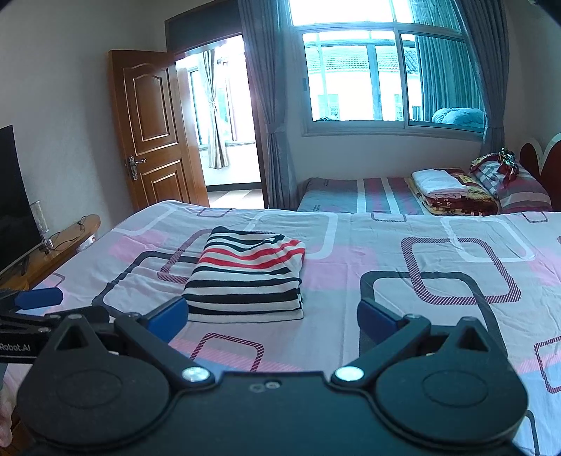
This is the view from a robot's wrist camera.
The camera's distance to the surface at x=144, y=146 comes out to 1.74 m.
The scene depth at the surface at x=123, y=86 is 1.45 m.
When the surface at x=90, y=101 and the surface at x=362, y=286 are compared by distance to the camera, the closer is the surface at x=362, y=286.
The surface at x=194, y=154 lies at roughly 2.36 m from the camera.
The surface at x=205, y=271 is at a depth of 0.50 m.
Looking through the camera, the surface at x=206, y=116 is about 3.43 m away.
